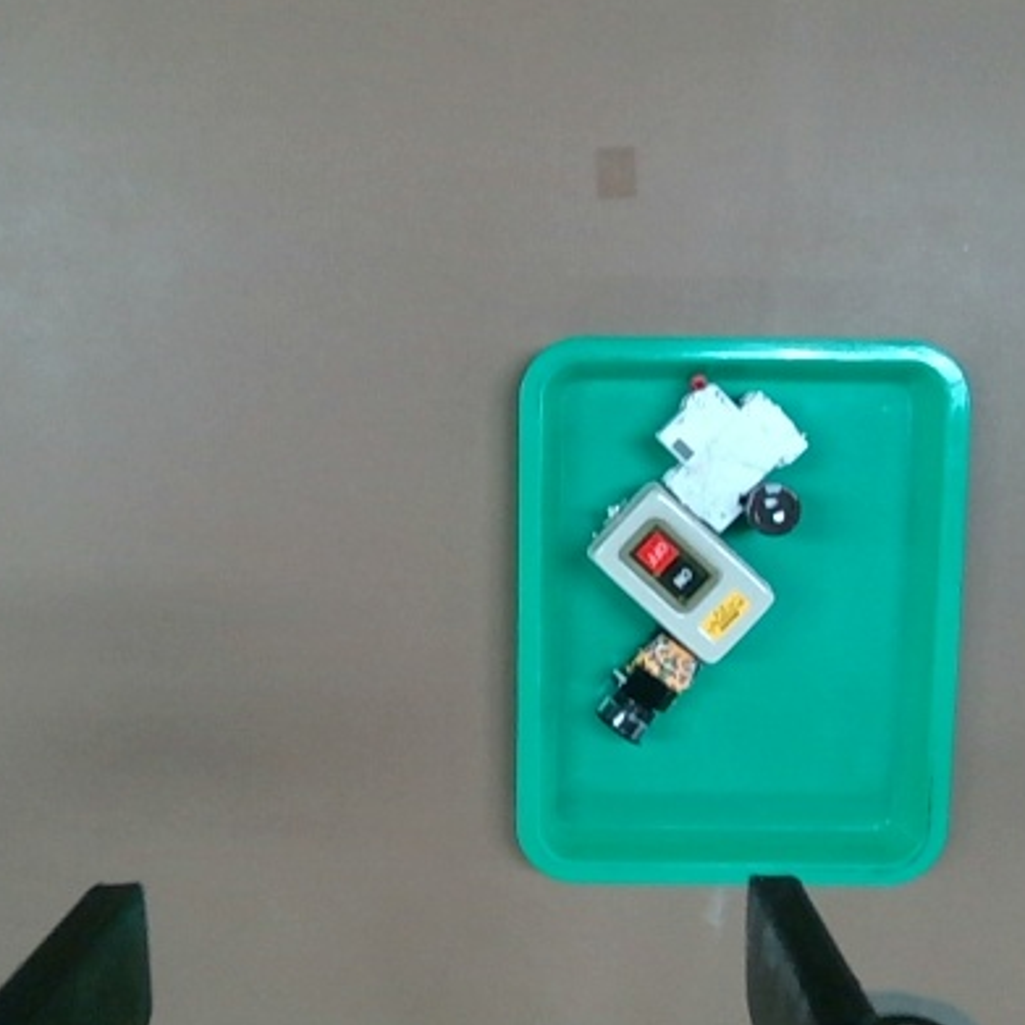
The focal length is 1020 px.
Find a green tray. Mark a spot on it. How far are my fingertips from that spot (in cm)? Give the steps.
Where the fingertips would meet: pixel (452, 899), depth ≈ 16.4 cm
Green tray: pixel (803, 764), depth ≈ 63.5 cm
Ahead = object depth − fingertip depth = 63.5 − 16.4 = 47.1 cm
Right of the fingertips ≈ 19.0 cm
Down from the fingertips ≈ 9.4 cm
Total distance = √(ahead² + right² + down²) = √(47.1² + 19.0² + 9.4²) = 51.7 cm
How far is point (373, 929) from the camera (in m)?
0.653
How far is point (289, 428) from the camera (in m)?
0.618
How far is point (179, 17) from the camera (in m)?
0.593
